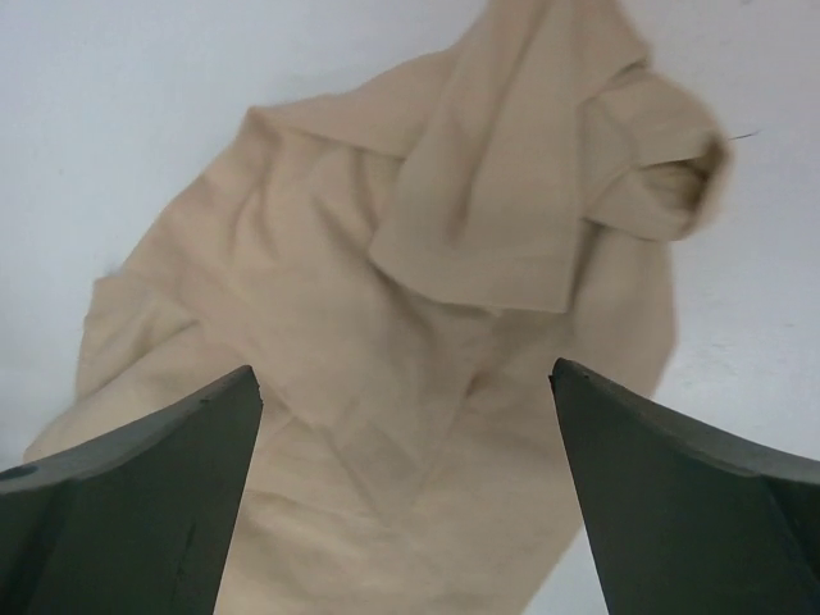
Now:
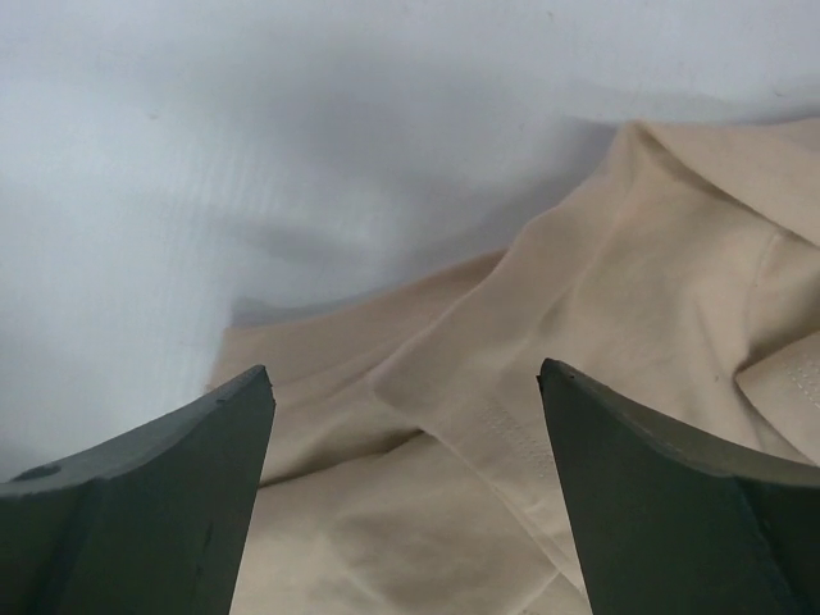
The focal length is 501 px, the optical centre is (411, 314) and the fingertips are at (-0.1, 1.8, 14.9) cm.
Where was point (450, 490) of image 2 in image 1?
[212, 355]
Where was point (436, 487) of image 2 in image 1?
[203, 354]
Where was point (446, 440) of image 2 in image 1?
[202, 317]
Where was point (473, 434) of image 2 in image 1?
[215, 310]
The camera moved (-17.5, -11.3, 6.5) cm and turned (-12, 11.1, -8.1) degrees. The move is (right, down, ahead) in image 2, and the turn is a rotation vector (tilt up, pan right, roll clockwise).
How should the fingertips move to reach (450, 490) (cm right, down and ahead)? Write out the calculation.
Same point in image 1: (212, 355)
Lens distortion: small
Without the rotation = (212, 355) rotated by (12, -11.1, 8.1) degrees = (89, 209)
Parallax in x = 89 - 450 = -361 px
Pixels from centre = 89 - 411 = -322 px
Depth = (focal length × move right - pixels from centre × move ahead) / parallax = (501 × (-17.5) - (-322) × 6.5) / (-361) = (-8767.5 - (-2093)) / (-361) = -6674.5 / (-361) = 18.5 cm
Right of the camera = (x - centre x) × depth / focal length = (450 - 411) × 18.5 / 501 = 1.4 cm
Down from the camera = (y - centre y) × depth / focal length = (490 - 314) × 18.5 / 501 = 6.5 cm
From the fingertips = (right, down, depth) - fingertips = (1.4, 6.5, 18.5) - (-0.1, 1.8, 14.9) = (1.5, 4.7, 3.6) cm
Would closing now pinch that exact spot? no
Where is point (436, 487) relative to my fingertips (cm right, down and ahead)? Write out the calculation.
Same point in image 1: (203, 354)
Lens distortion: small
Without the rotation = (203, 354) rotated by (12, -11.1, 8.1) degrees = (78, 206)
Parallax in x = 78 - 436 = -358 px
Pixels from centre = 78 - 411 = -333 px
Depth = (focal length × move right - pixels from centre × move ahead) / parallax = (501 × (-17.5) - (-333) × 6.5) / (-358) = (-8767.5 - (-2164.5)) / (-358) = -6603 / (-358) = 18.4 cm
Right of the camera = (x - centre x) × depth / focal length = (436 - 411) × 18.4 / 501 = 0.9 cm
Down from the camera = (y - centre y) × depth / focal length = (487 - 314) × 18.4 / 501 = 6.4 cm
From the fingertips = (right, down, depth) - fingertips = (0.9, 6.4, 18.4) - (-0.1, 1.8, 14.9) = (1.0, 4.6, 3.5) cm
Would closing now pinch that exact spot? no
